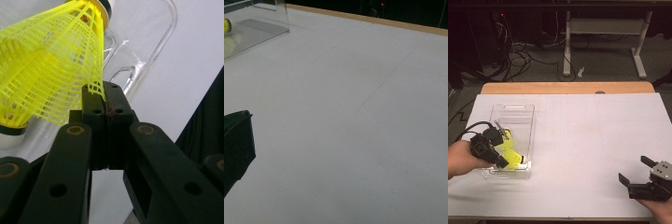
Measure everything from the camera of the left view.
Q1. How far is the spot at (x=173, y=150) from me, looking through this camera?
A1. Approx. 0.070m

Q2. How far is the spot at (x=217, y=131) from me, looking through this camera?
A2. Approx. 0.307m

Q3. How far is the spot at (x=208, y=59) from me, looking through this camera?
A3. Approx. 0.222m

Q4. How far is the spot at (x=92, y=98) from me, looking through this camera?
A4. Approx. 0.101m

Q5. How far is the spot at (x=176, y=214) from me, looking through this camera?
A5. Approx. 0.050m

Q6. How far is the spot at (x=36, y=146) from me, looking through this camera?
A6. Approx. 0.167m

